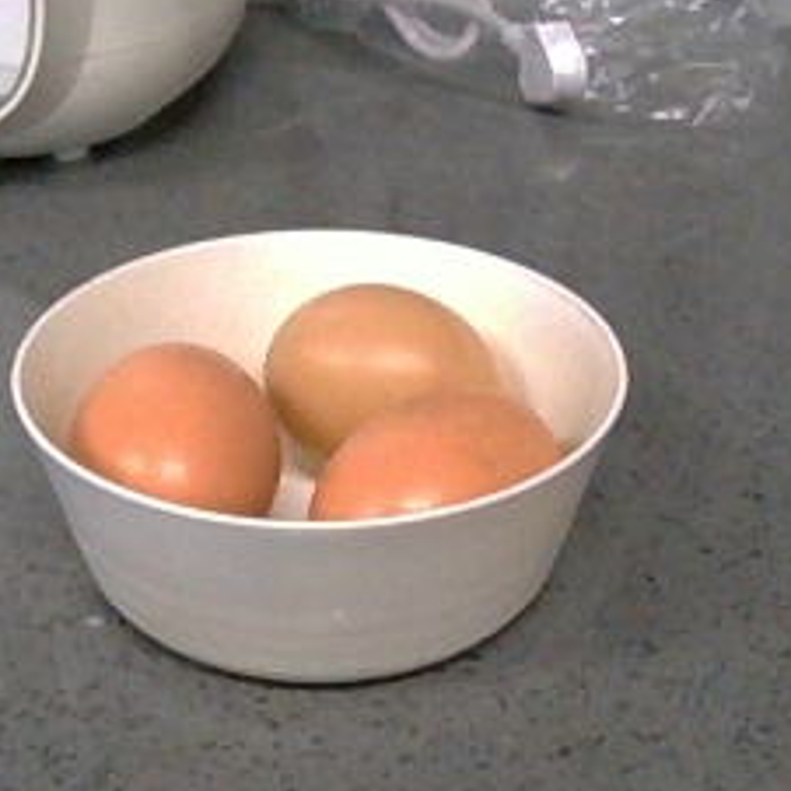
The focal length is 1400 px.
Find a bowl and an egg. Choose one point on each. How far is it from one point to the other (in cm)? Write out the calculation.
Bowl: pixel (288, 600), depth ≈ 23.7 cm
Egg: pixel (169, 425), depth ≈ 26.4 cm
Offset in the image plane ≈ 3.8 cm
Depth offset = 26.4 - 23.7 = 2.7 cm
Distance = sqrt(offset in the image plane^2 + depth offset^2) = sqrt(3.8^2 + 2.7^2) = 4.7 cm
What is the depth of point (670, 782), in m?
0.241
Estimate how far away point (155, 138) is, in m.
0.518
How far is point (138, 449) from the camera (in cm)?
26.0
